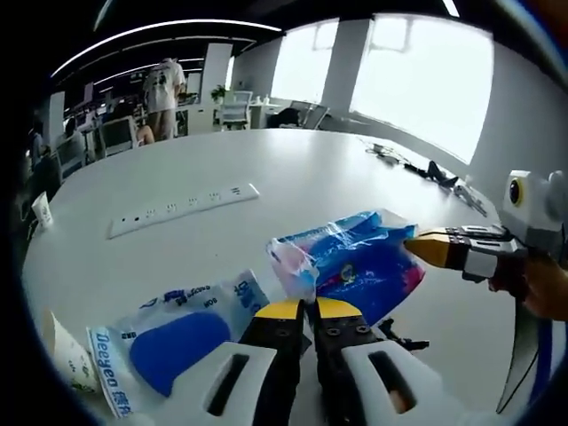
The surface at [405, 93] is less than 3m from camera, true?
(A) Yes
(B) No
A
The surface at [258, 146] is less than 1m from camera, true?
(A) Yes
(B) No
A
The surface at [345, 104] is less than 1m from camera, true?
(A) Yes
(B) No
B
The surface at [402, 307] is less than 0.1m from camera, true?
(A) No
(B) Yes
A
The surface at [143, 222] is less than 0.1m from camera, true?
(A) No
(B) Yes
A
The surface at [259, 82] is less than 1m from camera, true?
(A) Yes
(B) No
B
